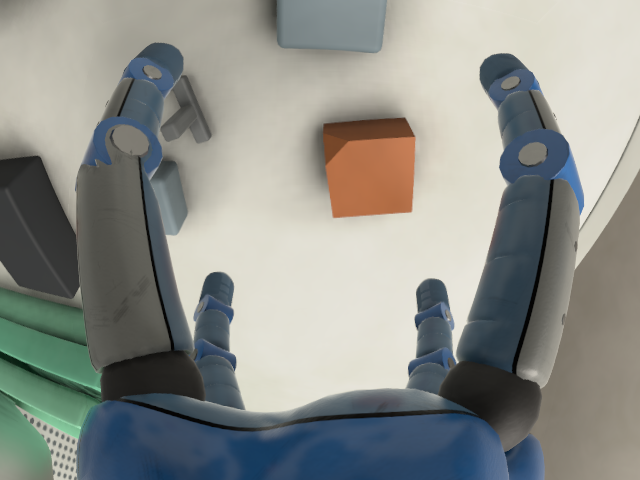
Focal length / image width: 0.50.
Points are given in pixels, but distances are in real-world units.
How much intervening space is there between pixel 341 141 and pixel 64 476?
1.183 m

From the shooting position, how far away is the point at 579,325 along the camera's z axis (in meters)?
1.335

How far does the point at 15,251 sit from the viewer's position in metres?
0.208

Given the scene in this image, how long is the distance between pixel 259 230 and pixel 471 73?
0.187m

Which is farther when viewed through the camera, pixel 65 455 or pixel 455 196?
pixel 65 455

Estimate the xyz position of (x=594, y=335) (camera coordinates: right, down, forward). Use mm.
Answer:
(1444, 502, 1203)

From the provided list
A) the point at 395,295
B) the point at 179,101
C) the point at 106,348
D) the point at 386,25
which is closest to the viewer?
the point at 106,348

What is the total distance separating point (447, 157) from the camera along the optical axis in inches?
7.77

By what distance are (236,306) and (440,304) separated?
0.749ft

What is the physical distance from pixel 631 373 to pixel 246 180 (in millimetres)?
1767

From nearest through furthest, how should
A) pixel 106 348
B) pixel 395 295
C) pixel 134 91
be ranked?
pixel 106 348 < pixel 134 91 < pixel 395 295

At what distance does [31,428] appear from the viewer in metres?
0.308

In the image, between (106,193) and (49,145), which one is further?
(49,145)

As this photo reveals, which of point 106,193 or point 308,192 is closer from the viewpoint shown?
point 106,193

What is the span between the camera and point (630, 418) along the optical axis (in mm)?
810

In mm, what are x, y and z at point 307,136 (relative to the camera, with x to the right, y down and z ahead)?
(-8, -64, 193)

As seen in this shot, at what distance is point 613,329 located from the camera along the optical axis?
3.525 feet

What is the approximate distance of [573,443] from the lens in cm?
112.5

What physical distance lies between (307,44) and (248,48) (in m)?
0.045

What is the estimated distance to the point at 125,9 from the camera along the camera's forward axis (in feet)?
0.426

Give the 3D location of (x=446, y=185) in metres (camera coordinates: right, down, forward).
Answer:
(0.089, -0.038, 0.213)

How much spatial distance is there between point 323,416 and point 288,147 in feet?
0.609

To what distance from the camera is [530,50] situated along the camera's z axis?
14.0 centimetres
